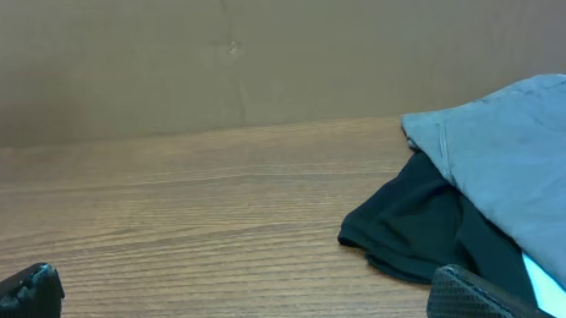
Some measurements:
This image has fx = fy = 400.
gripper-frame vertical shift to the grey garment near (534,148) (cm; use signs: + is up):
-9.8
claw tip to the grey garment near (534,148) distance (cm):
41.3
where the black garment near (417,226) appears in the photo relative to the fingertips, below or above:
above
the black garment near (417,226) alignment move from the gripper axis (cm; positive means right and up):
(14.9, -14.1)
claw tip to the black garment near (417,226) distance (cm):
29.5
